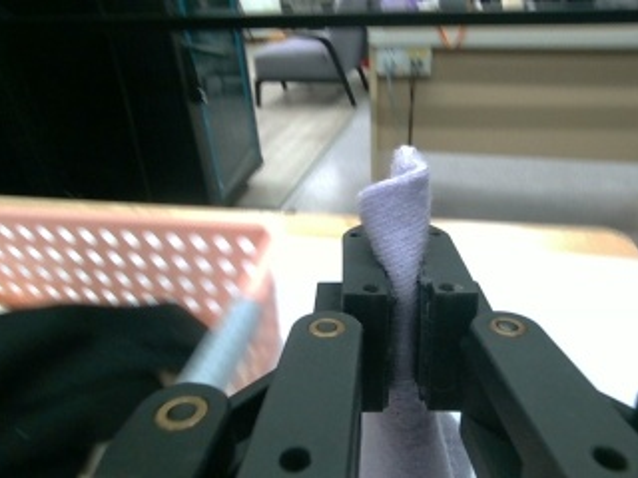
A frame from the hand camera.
The basket near (96, 257) lies at roughly 0.29m from the camera.
The z-distance from the camera to the spot at (381, 297) is 0.08m.
Seen from the camera, the spot at (393, 76) lies at a depth of 1.31m.
In terms of distance to the camera, between the spot at (435, 36) and the spot at (375, 325) the larger belongs to the spot at (435, 36).
Relative to the camera, the spot at (318, 168) sits at a depth of 2.16m.
The depth at the spot at (206, 106) is 1.54m.
